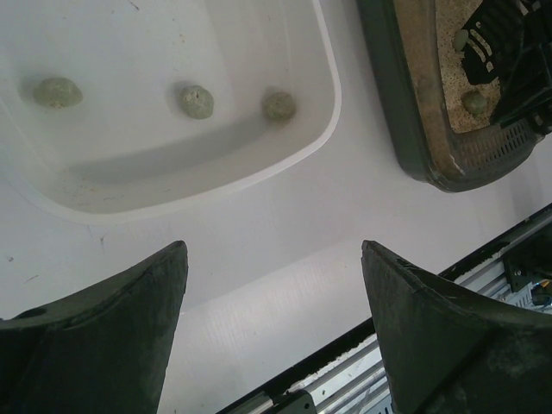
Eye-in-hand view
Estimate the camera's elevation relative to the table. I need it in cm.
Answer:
33.3 cm
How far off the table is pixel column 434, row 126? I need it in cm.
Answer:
7.4 cm
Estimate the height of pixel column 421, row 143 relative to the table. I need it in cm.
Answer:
6.0 cm
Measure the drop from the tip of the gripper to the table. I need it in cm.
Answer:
19.9 cm
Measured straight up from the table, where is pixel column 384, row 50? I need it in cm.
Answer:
3.7 cm
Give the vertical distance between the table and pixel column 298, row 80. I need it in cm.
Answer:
2.9 cm
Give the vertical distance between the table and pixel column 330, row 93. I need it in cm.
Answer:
7.3 cm
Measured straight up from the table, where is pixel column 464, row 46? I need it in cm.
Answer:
3.9 cm
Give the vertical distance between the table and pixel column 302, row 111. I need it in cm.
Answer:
3.1 cm
